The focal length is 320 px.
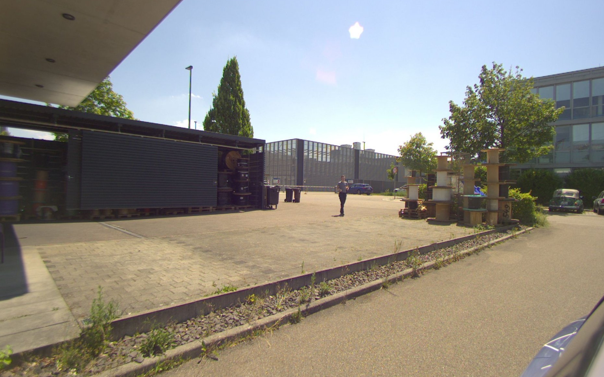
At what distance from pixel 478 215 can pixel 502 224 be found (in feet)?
2.59

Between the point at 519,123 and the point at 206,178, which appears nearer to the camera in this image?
the point at 206,178

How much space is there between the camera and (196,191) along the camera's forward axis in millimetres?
14197

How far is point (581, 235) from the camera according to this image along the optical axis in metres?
10.4

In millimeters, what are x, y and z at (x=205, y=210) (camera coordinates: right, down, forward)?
(-4664, 1004, 15415)

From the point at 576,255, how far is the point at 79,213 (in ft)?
50.8

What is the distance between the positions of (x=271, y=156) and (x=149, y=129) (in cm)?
4791

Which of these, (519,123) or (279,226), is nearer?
(279,226)

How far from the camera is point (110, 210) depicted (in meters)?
12.3

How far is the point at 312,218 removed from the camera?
1270 cm

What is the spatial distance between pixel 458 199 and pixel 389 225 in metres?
4.71

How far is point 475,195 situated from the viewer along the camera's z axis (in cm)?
1178

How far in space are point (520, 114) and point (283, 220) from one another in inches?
756

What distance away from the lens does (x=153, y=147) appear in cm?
1291

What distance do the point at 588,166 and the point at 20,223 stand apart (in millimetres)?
34152

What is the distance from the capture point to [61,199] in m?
12.0

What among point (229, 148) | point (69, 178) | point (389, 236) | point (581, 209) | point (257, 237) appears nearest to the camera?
point (257, 237)

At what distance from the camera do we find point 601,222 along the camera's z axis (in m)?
14.5

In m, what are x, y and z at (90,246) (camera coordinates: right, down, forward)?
(-4.14, 1.09, 6.22)

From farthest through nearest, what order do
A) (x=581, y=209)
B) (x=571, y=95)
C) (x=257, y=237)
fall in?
1. (x=571, y=95)
2. (x=581, y=209)
3. (x=257, y=237)

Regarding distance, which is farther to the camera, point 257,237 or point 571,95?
point 571,95

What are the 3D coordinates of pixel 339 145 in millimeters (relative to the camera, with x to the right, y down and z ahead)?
(7587, -8317, 64505)

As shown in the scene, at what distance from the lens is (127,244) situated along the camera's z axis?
6612 mm
